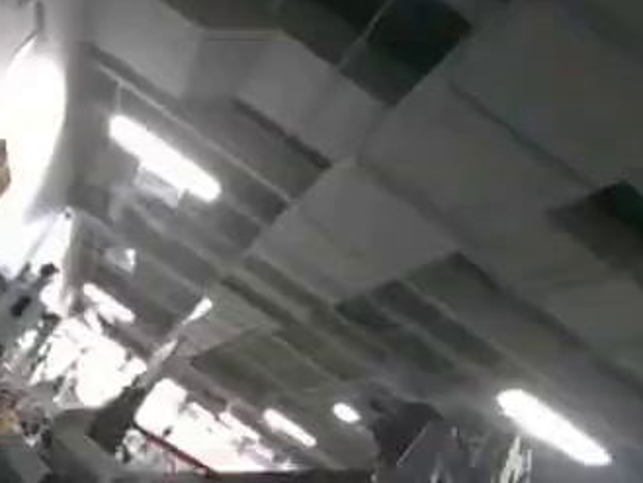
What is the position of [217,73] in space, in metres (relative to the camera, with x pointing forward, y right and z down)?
(5.311, -0.864, -1.382)

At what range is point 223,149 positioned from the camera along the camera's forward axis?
19.502 ft

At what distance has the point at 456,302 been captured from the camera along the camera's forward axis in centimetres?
611.9

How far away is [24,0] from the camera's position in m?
4.083

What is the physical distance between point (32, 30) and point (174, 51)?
1.106 metres

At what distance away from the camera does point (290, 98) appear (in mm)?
5357

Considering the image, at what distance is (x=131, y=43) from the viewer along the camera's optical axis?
17.345 ft

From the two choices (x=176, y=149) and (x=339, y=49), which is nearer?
(x=339, y=49)

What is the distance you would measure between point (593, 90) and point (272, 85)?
282.2 cm

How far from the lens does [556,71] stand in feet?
10.155

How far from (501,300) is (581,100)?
3352mm

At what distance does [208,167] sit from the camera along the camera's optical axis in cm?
669.4

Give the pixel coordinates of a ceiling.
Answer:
(524, 104)

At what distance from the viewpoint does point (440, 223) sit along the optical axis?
4.681 m

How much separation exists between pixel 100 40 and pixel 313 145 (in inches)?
82.47

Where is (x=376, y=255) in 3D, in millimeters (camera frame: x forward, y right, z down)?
(5613, 437, 119)
